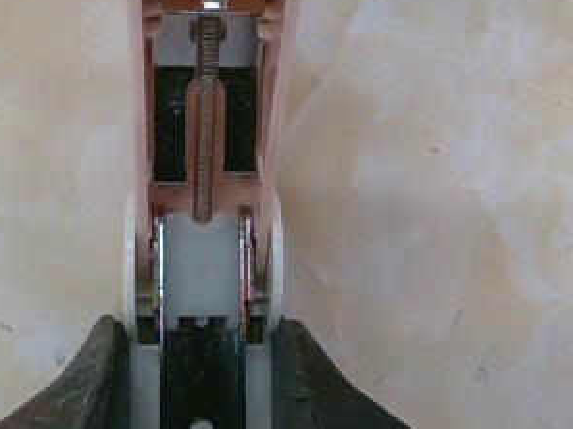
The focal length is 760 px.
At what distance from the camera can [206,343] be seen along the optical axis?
0.430 ft

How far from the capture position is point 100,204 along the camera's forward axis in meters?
0.149

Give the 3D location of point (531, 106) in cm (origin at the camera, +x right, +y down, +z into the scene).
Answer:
(5.6, -2.4, 17.7)

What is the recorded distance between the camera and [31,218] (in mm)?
145

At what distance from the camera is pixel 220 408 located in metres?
0.130

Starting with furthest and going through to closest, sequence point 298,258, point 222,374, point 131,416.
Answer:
point 298,258 > point 222,374 > point 131,416

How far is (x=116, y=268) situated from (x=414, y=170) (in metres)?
0.068

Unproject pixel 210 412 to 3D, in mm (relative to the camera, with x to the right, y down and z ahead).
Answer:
(-13, 34, 130)

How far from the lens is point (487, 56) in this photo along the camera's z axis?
0.173m

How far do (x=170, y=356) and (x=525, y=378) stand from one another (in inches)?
3.56

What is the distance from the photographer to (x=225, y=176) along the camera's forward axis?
0.421 feet

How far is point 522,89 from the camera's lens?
17.6 cm

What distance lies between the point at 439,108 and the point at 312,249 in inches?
1.67

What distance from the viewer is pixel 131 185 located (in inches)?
5.92

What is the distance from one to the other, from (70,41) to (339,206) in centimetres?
6.5

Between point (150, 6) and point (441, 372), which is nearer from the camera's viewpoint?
point (150, 6)

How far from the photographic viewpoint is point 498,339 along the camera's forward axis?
0.175 meters

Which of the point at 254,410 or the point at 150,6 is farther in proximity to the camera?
the point at 254,410

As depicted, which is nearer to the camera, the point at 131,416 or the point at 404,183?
the point at 131,416

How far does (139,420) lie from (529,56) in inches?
4.89

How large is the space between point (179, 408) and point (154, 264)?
25 mm

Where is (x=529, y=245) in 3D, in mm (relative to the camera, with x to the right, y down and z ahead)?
(56, 7, 177)

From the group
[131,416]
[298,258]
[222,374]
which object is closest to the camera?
[131,416]
